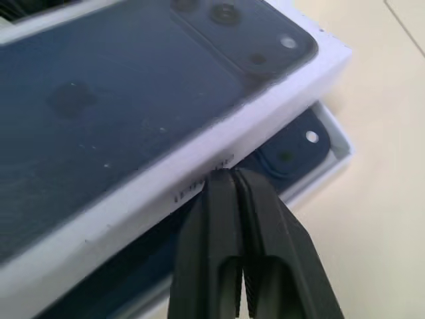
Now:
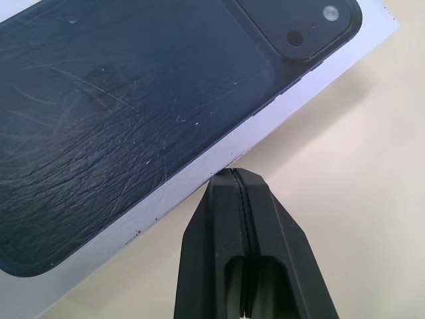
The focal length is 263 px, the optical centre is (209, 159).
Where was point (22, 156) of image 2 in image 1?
out of view
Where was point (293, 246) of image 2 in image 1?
on the gripper
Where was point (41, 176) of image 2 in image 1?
out of view
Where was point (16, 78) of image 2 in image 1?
out of view
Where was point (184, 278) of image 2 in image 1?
on the gripper
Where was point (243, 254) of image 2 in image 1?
on the gripper
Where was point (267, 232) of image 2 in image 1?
on the gripper
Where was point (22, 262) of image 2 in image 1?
out of view
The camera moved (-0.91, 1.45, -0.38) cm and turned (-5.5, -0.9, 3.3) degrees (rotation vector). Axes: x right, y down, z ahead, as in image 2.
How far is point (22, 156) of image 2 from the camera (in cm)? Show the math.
In image 1: out of view, so can't triangulate
Estimated depth: about 8.4 cm
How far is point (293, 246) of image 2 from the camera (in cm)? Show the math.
In image 1: it moves with the camera, so can't triangulate
Estimated depth: about 6.4 cm
